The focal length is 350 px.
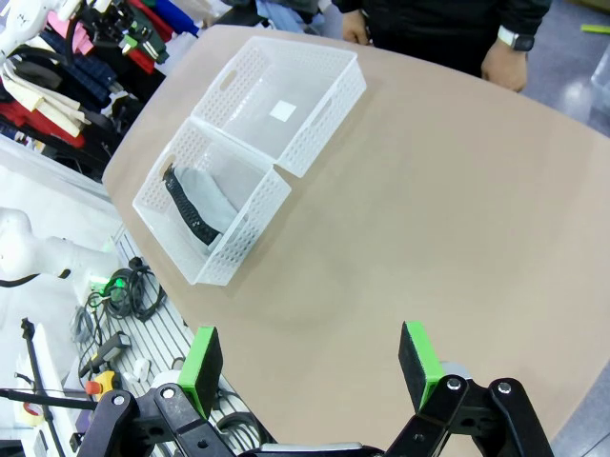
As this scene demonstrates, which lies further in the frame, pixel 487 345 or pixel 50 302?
pixel 50 302

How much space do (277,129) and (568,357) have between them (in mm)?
570

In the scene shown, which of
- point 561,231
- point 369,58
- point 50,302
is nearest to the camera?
point 561,231

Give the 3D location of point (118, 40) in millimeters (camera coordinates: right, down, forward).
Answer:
(-429, -448, 624)

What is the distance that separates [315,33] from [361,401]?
2311mm

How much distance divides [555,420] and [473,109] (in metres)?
0.418

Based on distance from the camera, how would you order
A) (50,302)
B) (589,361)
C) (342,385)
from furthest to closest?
(50,302) → (342,385) → (589,361)

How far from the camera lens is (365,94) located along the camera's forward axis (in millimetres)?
534

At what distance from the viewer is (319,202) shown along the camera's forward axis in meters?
0.513

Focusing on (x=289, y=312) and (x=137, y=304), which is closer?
(x=289, y=312)

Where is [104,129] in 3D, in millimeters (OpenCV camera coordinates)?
(-1774, -940, 2603)

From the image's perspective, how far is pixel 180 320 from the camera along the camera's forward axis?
777 millimetres

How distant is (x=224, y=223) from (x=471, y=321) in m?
0.425

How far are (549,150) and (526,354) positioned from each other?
25.6 centimetres

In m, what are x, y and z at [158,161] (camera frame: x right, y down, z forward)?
(-0.296, -0.149, 0.647)

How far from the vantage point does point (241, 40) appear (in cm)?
79.4

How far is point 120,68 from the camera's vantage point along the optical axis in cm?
157.5

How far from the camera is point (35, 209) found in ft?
5.222

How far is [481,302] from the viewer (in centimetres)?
35.7

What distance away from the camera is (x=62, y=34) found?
1197mm

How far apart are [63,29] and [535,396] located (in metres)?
2.066

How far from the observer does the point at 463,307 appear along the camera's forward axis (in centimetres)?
36.7

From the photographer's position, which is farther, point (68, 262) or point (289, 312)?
point (68, 262)
